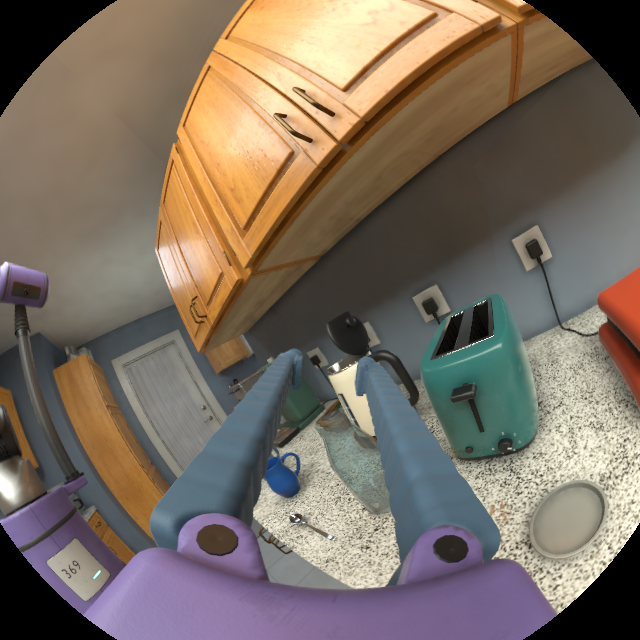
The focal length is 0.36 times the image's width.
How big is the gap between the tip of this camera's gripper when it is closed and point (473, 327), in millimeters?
248

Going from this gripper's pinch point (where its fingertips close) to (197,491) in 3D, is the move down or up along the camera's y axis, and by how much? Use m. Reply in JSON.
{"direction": "up", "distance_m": 0.019}

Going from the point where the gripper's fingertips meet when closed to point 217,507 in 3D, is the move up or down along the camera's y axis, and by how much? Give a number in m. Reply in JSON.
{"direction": "up", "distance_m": 0.018}

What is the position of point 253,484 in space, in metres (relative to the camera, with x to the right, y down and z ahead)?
(-0.026, 0.064, 0.070)

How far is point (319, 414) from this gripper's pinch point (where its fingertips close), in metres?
0.703

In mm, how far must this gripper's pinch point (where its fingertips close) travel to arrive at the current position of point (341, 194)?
340

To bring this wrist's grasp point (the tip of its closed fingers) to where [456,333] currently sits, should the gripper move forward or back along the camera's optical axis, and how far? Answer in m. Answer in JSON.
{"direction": "forward", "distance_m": 0.115}

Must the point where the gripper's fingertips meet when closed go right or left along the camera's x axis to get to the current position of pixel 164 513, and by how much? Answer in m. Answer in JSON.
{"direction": "left", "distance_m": 0.052}

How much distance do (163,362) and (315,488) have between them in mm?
2824

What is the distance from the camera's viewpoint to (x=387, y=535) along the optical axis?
0.220 m

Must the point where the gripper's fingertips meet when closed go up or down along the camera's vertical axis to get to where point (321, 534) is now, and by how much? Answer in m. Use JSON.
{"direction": "down", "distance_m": 0.307}

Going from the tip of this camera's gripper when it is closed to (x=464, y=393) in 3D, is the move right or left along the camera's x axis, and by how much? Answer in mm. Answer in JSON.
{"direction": "right", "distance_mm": 156}

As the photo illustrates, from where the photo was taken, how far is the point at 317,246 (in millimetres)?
637

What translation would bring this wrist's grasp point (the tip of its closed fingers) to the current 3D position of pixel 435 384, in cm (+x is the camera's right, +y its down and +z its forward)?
(14.4, 1.9, -2.0)

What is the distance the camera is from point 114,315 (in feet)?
6.238

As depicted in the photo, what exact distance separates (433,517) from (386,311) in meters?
0.668

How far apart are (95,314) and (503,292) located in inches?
121.46

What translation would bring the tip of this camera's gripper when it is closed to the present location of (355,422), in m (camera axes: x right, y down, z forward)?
(0.072, 0.177, 0.210)

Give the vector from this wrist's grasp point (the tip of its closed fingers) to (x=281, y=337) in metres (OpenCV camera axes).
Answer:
(-0.197, 0.016, 0.790)

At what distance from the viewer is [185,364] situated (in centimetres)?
260.6
